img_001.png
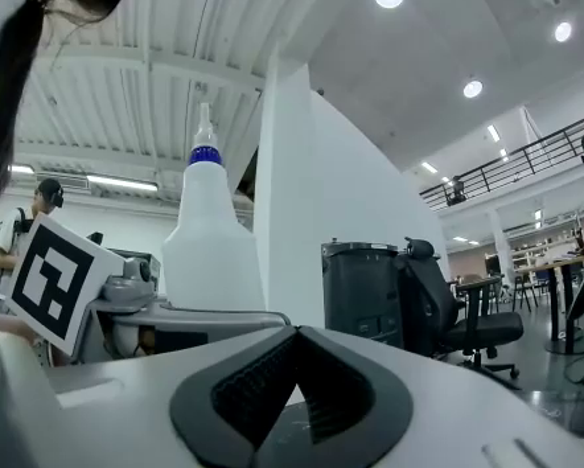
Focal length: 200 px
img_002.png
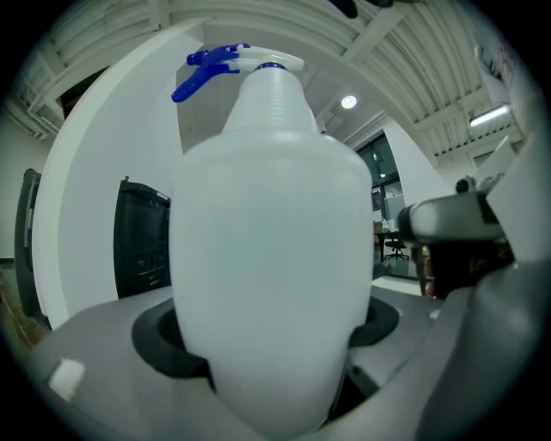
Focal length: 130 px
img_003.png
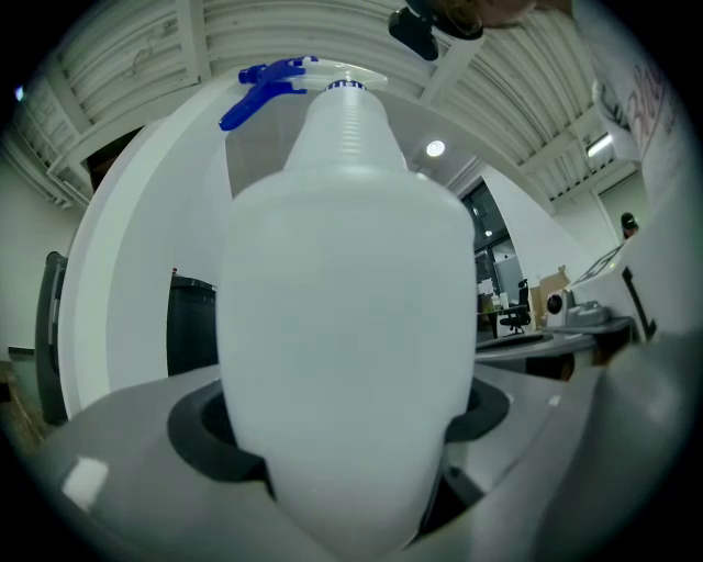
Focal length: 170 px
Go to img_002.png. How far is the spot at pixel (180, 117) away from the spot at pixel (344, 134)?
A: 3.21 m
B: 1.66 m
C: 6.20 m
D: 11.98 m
C: 6.20 m
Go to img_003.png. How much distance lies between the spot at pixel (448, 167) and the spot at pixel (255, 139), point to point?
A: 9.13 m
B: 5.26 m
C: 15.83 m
B: 5.26 m
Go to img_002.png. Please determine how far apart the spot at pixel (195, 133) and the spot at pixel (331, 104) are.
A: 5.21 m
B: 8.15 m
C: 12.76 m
A: 5.21 m
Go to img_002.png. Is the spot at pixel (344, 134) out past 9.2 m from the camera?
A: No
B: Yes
A: No
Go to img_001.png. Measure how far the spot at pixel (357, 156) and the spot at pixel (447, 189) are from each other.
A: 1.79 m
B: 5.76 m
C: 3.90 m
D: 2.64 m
C: 3.90 m
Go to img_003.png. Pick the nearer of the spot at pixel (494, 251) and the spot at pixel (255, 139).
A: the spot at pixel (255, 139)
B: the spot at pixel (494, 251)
A: the spot at pixel (255, 139)
